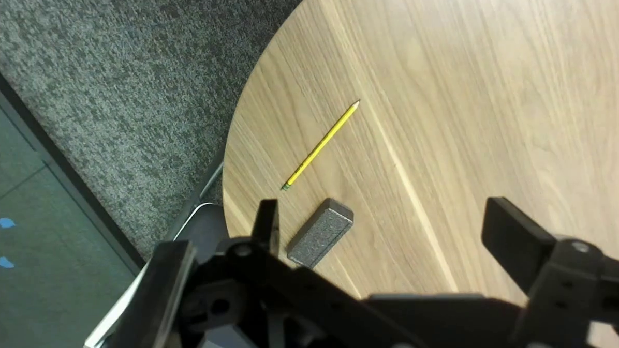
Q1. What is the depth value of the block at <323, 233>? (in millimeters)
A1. The block at <323, 233> sits about 608mm away.

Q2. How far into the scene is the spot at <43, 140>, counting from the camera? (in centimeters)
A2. I'd estimate 141.1cm.

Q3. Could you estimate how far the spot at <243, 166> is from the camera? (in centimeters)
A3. I'd estimate 58.4cm.

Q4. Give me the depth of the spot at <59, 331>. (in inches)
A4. 74.6in.

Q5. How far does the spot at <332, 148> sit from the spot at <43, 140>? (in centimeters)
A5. It's about 132.7cm.

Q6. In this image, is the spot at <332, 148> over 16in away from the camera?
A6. Yes

